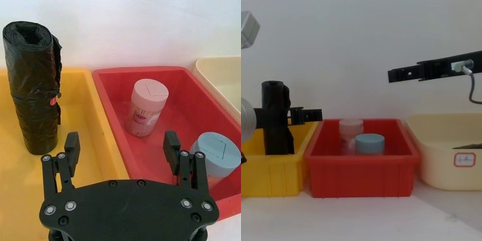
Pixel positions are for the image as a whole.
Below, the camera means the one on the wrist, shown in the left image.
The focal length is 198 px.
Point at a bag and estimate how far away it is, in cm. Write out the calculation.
Location: (31, 90)
Edges: (10, 90), (60, 84)
Size in pixels = √((60 − 10)² + (90 − 84)²) = 50 px
Physical size ≈ 5.0 cm
Depth = focal length × physical size ÷ size in pixels = 198 × 5.0 ÷ 50 = 19.8 cm
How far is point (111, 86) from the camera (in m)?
0.34
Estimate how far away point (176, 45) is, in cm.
35.4
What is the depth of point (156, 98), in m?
0.28
